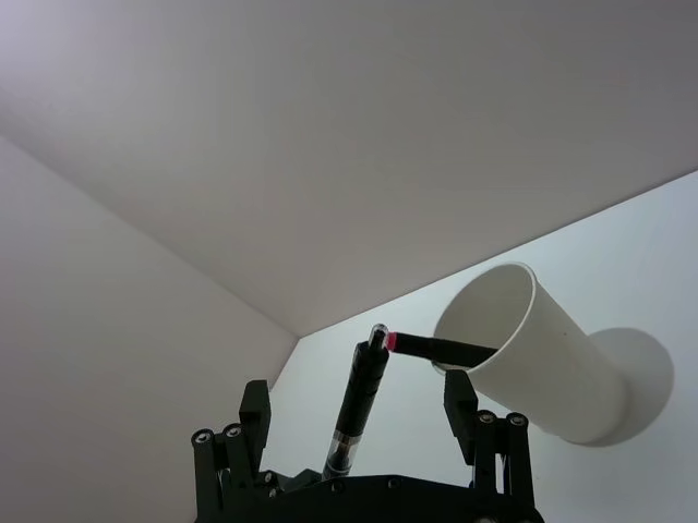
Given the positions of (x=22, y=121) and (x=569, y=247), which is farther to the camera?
(x=22, y=121)

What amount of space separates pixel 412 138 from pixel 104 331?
635 mm

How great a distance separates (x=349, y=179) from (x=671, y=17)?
1.109ft

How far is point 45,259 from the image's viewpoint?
0.74 meters

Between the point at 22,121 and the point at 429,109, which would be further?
the point at 22,121

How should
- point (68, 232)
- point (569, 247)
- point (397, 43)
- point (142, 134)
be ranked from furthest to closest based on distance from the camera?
point (68, 232) → point (142, 134) → point (569, 247) → point (397, 43)

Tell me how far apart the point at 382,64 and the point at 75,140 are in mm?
611

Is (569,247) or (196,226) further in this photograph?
(196,226)

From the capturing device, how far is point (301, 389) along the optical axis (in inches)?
29.58

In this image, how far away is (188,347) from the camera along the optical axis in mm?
816

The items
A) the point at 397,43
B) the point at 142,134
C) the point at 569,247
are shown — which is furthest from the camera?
the point at 142,134

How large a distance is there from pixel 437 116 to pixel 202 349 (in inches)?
24.81

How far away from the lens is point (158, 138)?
0.63 m

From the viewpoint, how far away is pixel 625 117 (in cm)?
34.8

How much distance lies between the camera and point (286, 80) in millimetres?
463

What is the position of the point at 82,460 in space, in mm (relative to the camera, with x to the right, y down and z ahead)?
(-427, 322, 688)

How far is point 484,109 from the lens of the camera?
394mm

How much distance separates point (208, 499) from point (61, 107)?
0.76 metres

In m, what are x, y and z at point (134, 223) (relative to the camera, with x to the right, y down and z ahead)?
(-0.454, -0.082, 0.918)

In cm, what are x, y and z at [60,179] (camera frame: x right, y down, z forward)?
(-53.2, -15.4, 79.3)

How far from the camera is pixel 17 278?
2.340ft

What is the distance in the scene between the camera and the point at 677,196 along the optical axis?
0.36m

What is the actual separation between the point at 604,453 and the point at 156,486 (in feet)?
2.34
